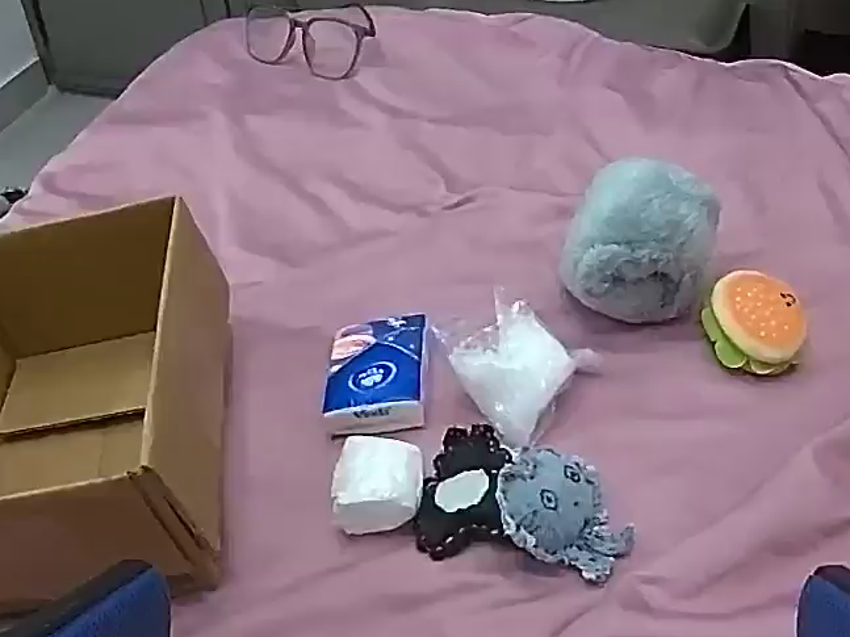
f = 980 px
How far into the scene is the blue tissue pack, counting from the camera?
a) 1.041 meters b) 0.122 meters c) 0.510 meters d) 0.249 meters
c
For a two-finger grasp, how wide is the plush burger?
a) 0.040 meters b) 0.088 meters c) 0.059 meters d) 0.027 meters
c
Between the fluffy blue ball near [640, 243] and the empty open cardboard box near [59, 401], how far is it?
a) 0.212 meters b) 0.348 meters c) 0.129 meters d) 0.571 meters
b
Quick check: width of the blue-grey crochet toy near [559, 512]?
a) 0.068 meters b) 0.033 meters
a
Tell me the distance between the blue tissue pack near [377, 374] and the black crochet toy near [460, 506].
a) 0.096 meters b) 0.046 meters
a
